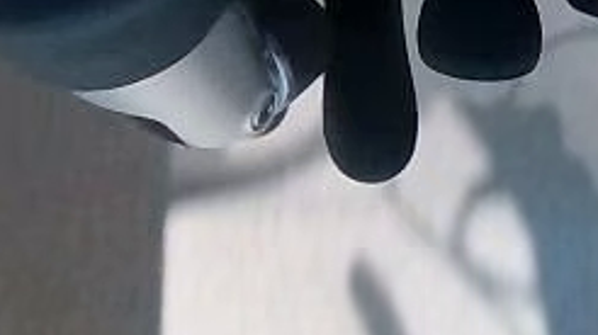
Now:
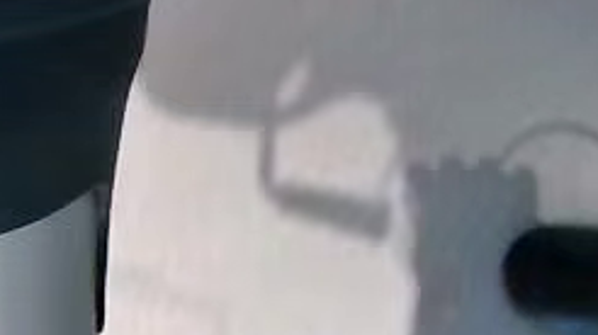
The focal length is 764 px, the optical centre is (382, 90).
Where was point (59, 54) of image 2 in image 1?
on the gripper
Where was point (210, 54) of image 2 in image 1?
out of view
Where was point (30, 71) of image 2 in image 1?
on the gripper
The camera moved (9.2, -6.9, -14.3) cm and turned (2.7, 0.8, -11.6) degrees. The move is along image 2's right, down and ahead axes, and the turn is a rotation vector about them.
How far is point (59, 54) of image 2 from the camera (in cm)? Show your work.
Same point in image 1: it moves with the camera, so can't triangulate
Depth ~ 7.0 cm
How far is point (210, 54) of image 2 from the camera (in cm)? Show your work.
Same point in image 1: out of view, so can't triangulate
Depth ~ 54.9 cm
